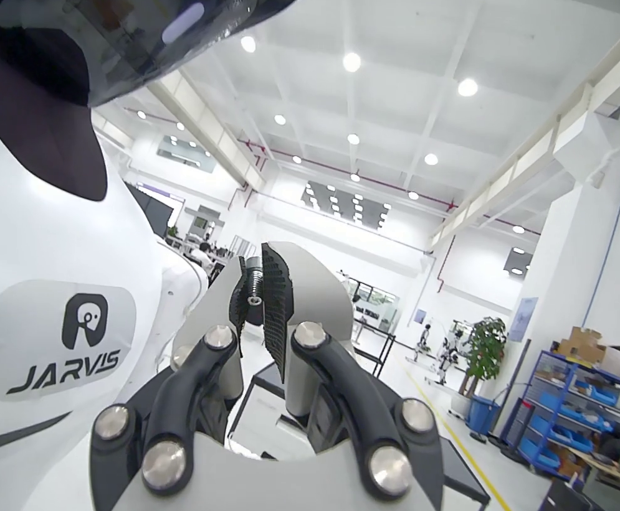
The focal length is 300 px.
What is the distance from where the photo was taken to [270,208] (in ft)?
24.599

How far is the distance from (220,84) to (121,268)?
7.242m

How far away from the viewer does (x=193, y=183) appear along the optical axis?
6888 millimetres

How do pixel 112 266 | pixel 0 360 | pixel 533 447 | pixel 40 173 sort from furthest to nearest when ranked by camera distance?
pixel 533 447
pixel 112 266
pixel 40 173
pixel 0 360

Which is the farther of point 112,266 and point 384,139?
point 384,139

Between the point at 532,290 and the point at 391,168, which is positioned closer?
the point at 532,290

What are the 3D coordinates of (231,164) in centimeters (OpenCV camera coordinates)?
(-192.2, -214.7, 700.9)

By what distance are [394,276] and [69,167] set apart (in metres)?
7.312

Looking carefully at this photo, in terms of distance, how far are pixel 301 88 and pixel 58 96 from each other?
6.634 m

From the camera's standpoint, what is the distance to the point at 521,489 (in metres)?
3.137

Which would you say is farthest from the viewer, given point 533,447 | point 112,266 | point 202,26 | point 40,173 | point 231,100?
point 231,100

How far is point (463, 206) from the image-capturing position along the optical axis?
23.341ft

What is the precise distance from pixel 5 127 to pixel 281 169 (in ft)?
25.744

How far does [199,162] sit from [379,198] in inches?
173.51

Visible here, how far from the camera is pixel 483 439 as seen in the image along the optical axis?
147.62 inches

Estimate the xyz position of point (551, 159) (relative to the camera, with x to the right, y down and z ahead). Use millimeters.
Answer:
(3489, -1392, 4487)

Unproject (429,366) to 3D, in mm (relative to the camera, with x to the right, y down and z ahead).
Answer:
(2421, 2295, 6283)

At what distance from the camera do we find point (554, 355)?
368.6 cm

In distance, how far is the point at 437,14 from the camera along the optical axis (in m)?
4.132

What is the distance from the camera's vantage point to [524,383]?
384.6 cm

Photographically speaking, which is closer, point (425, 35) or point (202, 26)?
point (202, 26)

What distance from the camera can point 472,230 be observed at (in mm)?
7296

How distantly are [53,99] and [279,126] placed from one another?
756.9 centimetres
